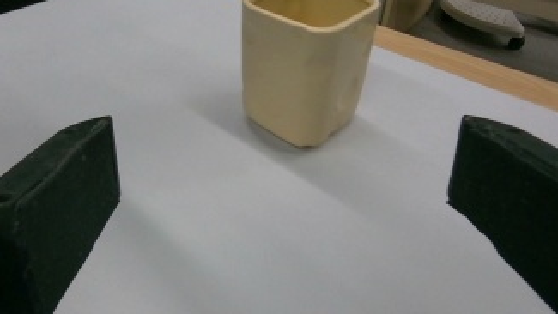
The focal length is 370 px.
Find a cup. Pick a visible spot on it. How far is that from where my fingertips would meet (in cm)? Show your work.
Where the fingertips would meet: at (281, 129), depth ≈ 11.2 cm
Cup: at (308, 60), depth ≈ 24.6 cm
Ahead = object depth - fingertip depth = 24.6 - 11.2 = 13.4 cm
Right of the fingertips ≈ 2.8 cm
Down from the fingertips ≈ -3.7 cm
Distance = √(ahead² + right² + down²) = √(13.4² + 2.8² + (-3.7)²) = 14.2 cm
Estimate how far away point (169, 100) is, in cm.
35.6
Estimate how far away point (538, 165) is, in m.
0.071
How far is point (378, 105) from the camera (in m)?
0.351
